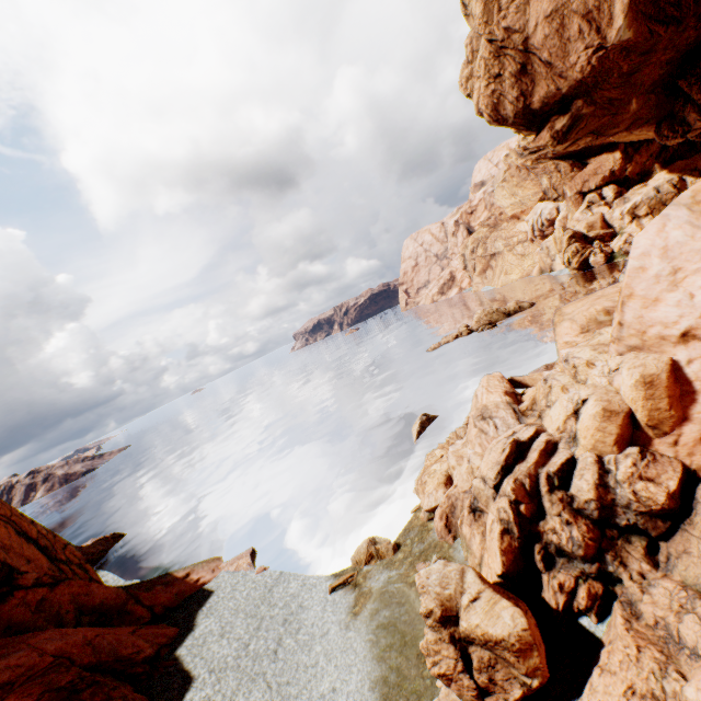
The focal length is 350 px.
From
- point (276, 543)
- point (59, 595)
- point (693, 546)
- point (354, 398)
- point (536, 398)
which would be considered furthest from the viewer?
point (354, 398)

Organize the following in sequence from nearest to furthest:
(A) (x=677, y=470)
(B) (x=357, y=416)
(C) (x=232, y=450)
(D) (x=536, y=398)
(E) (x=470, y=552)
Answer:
(A) (x=677, y=470) → (E) (x=470, y=552) → (D) (x=536, y=398) → (B) (x=357, y=416) → (C) (x=232, y=450)

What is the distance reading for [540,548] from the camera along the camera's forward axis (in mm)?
11008

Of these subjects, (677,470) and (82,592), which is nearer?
(677,470)

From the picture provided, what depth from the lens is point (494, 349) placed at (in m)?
41.3

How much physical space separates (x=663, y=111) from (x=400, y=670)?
4915cm

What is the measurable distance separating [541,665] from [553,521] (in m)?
3.71

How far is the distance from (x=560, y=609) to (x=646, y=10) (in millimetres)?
37369

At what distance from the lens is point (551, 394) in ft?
44.4

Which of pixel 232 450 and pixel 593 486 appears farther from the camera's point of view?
pixel 232 450

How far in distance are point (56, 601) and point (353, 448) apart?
21681mm

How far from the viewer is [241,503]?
1291 inches

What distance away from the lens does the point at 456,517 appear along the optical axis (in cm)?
1519

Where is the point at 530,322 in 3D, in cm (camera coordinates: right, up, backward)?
(2316, 359, -4506)

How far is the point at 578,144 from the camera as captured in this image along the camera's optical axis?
38.8m

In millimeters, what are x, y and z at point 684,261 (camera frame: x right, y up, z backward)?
(8958, 2398, -9414)

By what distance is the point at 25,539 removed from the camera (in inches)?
878

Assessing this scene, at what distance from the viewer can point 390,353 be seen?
229 ft

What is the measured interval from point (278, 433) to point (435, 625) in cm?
4299

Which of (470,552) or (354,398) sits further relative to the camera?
(354,398)

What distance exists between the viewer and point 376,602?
14.4m

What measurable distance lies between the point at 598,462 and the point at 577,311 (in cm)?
634

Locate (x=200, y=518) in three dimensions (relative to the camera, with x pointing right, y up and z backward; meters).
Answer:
(-14.45, -16.25, -33.88)
